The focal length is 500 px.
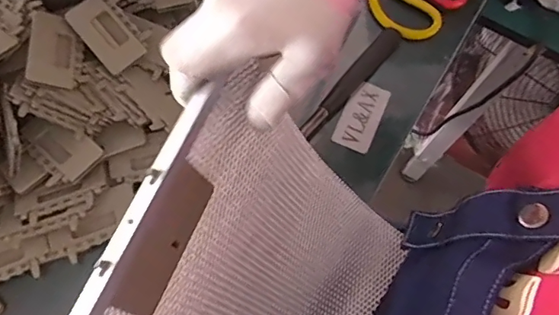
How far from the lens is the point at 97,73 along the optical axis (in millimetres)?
491

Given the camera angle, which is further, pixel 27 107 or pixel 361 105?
pixel 361 105

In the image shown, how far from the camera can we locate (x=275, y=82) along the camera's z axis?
0.279 metres

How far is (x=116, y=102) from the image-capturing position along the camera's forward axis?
0.486m

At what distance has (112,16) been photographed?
49.8cm

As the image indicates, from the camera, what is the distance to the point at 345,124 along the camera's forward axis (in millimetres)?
528

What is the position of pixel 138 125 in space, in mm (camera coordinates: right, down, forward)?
(-138, -32, 489)

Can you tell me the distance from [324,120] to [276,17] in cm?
25.8

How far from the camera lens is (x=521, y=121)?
933 mm

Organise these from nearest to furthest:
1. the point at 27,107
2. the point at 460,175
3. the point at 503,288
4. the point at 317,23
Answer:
the point at 503,288 → the point at 317,23 → the point at 27,107 → the point at 460,175

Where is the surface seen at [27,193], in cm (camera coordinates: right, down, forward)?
(-23.7, 3.4, 47.1)

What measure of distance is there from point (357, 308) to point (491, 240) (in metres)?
0.255

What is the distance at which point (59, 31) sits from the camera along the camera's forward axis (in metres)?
0.496

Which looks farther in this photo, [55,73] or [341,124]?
[341,124]

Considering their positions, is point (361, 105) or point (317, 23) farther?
point (361, 105)

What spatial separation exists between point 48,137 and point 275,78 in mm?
304

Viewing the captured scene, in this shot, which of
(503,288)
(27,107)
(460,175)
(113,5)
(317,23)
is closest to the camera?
(503,288)

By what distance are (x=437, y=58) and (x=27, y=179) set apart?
662mm

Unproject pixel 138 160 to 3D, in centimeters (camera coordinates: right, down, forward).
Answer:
(-14.0, 0.2, 49.7)

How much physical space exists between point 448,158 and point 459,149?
0.069 metres

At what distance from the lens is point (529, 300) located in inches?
9.24

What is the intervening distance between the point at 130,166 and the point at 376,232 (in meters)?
0.255

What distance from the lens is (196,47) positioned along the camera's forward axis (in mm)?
274
